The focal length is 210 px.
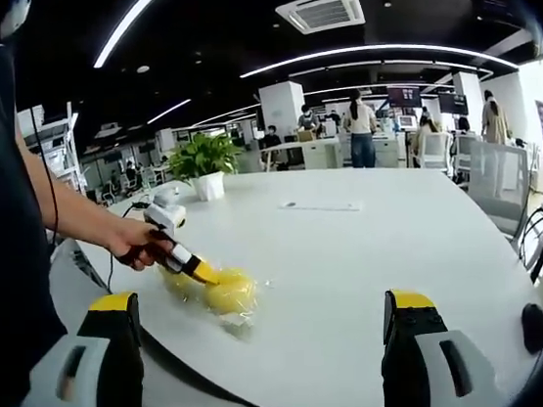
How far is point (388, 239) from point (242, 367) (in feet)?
1.32

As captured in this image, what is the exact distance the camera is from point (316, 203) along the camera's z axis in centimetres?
72.8

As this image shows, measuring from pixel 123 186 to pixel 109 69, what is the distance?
3506 millimetres

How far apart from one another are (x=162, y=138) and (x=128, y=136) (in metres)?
1.15

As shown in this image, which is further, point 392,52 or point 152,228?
point 392,52

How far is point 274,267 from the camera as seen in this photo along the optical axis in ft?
1.35

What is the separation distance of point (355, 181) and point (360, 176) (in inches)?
3.76

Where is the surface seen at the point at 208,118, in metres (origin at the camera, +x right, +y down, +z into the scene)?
(-1.751, -2.409, 5.317)

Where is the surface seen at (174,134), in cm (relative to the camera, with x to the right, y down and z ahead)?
(-280.7, -203.1, 532.4)

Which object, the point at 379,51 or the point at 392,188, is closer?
the point at 392,188

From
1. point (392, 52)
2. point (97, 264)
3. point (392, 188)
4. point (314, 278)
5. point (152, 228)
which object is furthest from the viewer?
point (392, 52)

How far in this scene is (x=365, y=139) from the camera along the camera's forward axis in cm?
248.5

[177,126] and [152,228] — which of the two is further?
[177,126]

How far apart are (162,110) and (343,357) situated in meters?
6.21

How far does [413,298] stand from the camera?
0.267 ft

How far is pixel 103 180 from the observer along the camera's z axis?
4.31 meters

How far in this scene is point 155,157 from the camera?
5355 mm

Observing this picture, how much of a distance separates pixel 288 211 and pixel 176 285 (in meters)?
0.44

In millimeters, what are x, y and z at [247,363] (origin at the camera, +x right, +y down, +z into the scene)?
(-28, 204, 204)

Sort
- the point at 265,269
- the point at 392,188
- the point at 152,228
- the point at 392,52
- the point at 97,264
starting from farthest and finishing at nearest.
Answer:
the point at 392,52 > the point at 392,188 > the point at 97,264 > the point at 265,269 > the point at 152,228

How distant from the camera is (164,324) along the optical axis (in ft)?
0.90

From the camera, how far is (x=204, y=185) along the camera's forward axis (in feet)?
3.09

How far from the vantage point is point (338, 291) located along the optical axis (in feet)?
1.02
